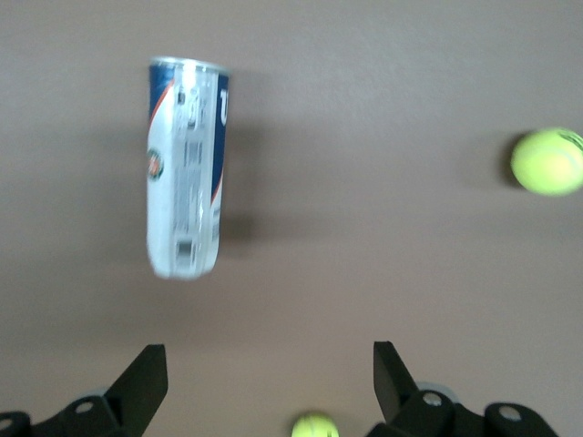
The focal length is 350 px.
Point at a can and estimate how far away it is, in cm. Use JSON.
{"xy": [189, 88], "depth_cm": 30.7}
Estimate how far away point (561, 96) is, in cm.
36.5
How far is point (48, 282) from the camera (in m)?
0.432
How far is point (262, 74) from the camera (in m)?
0.358
